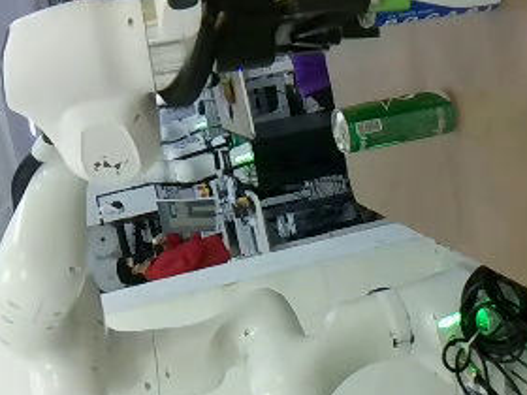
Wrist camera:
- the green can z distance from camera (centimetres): 71.0
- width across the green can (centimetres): 5.2
